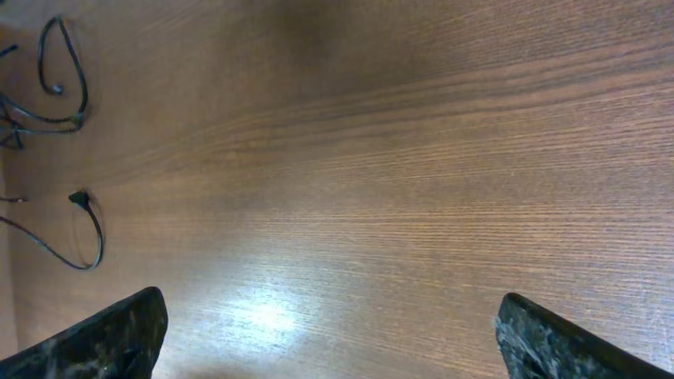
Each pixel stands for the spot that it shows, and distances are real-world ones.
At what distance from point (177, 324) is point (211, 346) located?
67 millimetres

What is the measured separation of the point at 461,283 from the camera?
0.24m

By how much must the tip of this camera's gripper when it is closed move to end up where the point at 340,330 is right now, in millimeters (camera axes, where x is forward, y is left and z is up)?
(205, -6, -90)

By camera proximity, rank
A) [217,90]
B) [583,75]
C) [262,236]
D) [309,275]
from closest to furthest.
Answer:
1. [583,75]
2. [309,275]
3. [262,236]
4. [217,90]

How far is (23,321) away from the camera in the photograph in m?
0.75

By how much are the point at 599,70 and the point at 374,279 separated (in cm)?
20.5

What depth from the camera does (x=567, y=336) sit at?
2.73 inches

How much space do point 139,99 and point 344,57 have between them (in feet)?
1.07

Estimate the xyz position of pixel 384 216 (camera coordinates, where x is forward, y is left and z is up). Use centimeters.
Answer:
(27.2, -4.0, -2.2)

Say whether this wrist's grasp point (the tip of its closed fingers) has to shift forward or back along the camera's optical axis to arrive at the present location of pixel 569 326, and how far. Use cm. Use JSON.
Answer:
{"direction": "back", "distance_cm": 2.2}

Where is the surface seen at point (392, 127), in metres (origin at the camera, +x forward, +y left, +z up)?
(0.266, -0.045, 0.047)

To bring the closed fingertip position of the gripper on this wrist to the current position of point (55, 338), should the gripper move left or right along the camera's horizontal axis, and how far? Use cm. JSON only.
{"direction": "left", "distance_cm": 5.3}

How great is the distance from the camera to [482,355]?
9.32 inches

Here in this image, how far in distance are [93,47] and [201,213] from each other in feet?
1.18

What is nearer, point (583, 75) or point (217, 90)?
point (583, 75)

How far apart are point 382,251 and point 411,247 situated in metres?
0.02

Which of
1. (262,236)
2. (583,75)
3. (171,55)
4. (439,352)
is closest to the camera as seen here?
(583,75)

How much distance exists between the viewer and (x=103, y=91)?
51.8 cm

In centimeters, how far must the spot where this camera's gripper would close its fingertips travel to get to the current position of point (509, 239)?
17.4

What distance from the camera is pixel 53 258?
653 mm

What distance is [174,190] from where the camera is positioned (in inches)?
16.82

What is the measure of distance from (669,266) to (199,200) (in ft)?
1.32

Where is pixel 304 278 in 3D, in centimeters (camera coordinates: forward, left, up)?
(31.9, 2.7, -8.4)

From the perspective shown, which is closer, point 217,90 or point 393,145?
point 393,145

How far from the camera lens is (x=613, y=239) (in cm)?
19.5

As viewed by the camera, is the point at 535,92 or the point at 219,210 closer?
the point at 535,92

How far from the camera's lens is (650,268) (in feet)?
0.61
